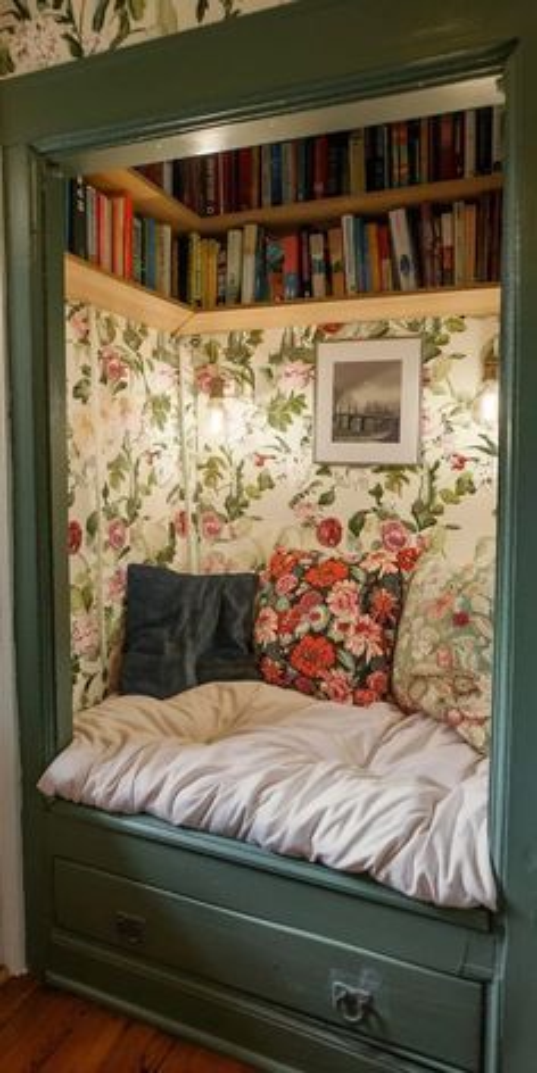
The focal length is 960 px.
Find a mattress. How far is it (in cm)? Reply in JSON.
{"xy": [294, 783], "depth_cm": 209.2}
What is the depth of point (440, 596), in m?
2.613
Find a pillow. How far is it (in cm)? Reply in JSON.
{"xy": [447, 646], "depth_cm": 251.1}
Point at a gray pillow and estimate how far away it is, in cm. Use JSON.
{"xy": [187, 630], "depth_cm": 274.6}
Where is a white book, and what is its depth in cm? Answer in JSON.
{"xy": [403, 251], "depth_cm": 270.6}
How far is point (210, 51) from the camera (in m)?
1.971
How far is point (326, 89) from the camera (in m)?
1.891
